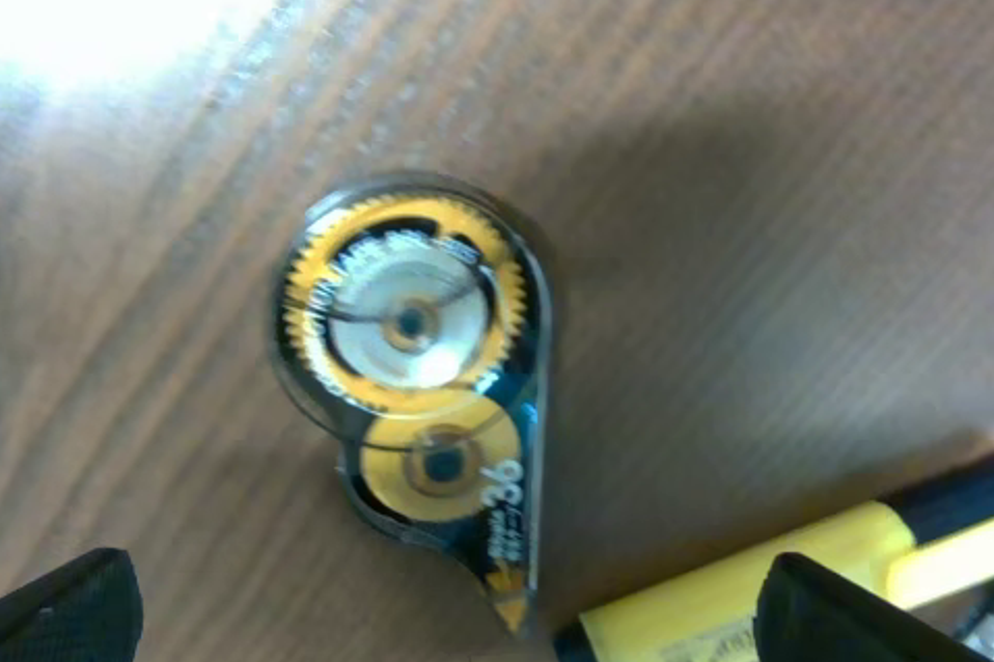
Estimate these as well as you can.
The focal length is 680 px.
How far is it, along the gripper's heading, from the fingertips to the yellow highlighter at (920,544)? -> Approximately 0.046 metres.
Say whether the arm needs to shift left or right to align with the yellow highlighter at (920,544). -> My answer: right.
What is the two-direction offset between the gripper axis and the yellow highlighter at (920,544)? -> The gripper should go 0.109 metres right and 0.034 metres down.
